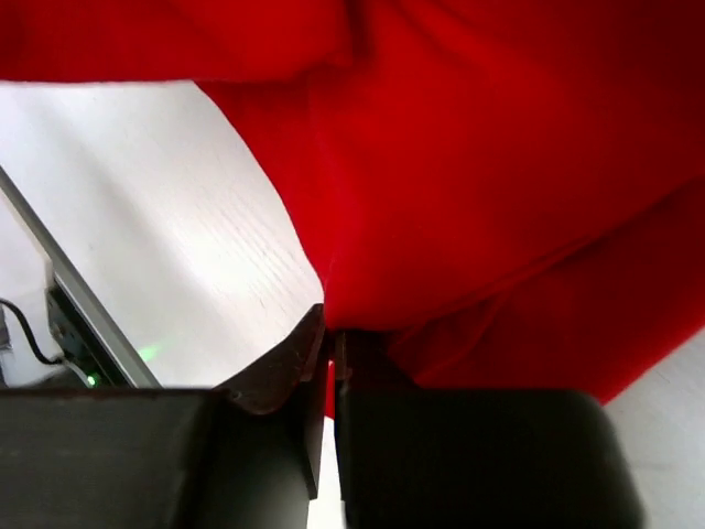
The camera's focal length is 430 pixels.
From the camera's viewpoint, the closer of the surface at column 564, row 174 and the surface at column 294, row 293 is the surface at column 564, row 174.
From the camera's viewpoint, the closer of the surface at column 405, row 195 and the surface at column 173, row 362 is the surface at column 405, row 195.
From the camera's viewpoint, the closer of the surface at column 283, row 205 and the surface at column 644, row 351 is the surface at column 644, row 351.
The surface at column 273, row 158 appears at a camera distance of 153 mm.
